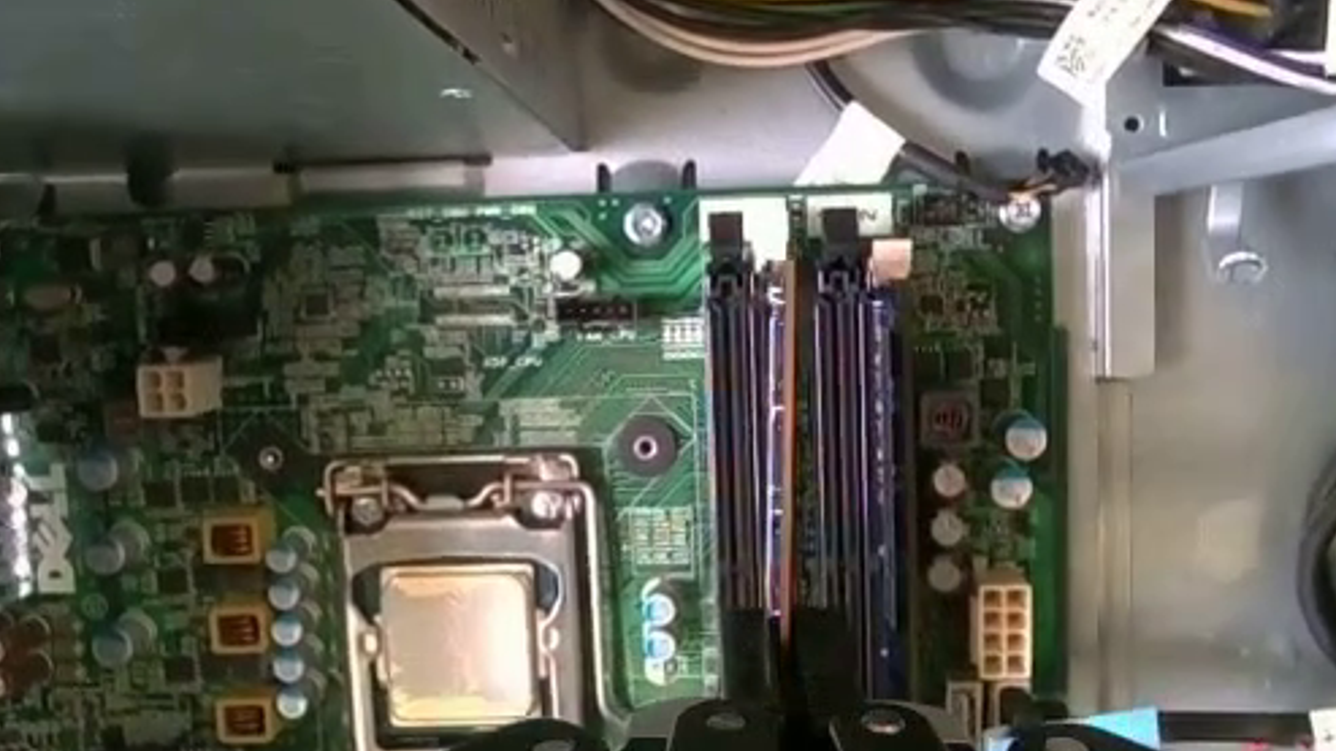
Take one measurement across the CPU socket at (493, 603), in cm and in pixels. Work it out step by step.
True size: about 5.0 cm
Edges: (348, 621), (595, 591)
Apparent size = sqrt((595 - 348)^2 + (621 - 591)^2) = 249 px
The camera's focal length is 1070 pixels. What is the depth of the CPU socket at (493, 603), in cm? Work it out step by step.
Distance from the camera = focal length * true size / apparent size = 1070 * 5.0 / 249 = 21.5 cm
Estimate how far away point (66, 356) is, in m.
0.212
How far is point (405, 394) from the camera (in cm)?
21.2
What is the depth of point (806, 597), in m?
0.188
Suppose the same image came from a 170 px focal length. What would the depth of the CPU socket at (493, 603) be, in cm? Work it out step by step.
Distance from the camera = focal length * true size / apparent size = 170 * 5.0 / 249 = 3.4 cm
